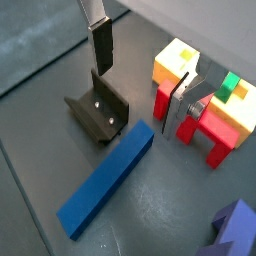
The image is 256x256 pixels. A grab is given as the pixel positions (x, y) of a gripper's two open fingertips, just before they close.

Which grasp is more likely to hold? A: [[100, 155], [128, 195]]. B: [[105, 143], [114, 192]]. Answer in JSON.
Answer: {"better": "A", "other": "blocked"}

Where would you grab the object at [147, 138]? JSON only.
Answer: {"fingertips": [[108, 151], [119, 202]]}

